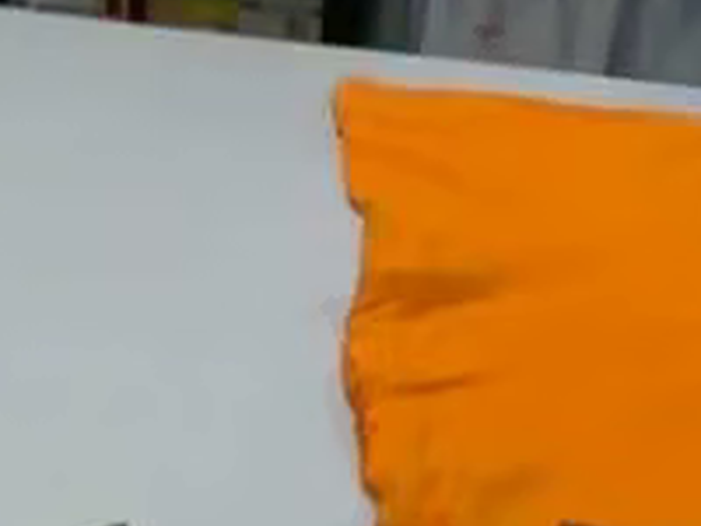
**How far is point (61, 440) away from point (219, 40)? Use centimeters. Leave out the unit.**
47.2

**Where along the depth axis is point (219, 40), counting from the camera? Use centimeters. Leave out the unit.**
79.0

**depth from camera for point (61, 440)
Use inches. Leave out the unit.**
14.4

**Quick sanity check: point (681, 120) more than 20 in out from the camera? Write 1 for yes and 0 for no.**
1

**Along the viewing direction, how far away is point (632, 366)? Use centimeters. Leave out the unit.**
45.1

